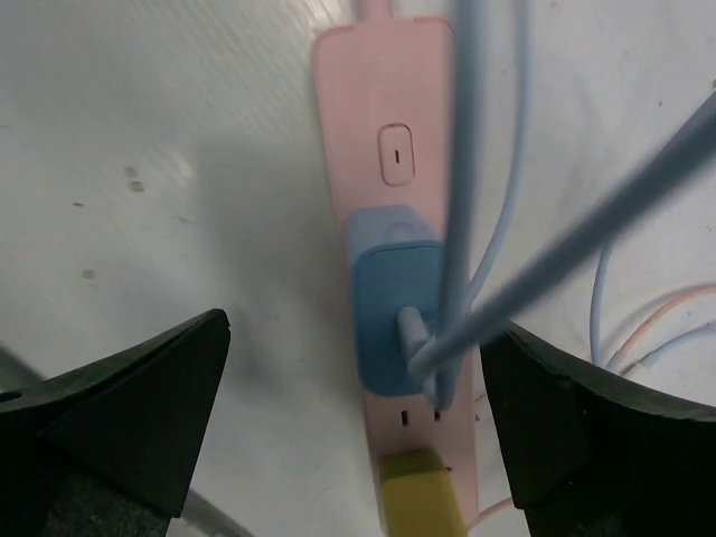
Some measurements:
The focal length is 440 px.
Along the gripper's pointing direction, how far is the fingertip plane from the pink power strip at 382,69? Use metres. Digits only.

0.05

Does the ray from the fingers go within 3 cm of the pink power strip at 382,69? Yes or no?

No.

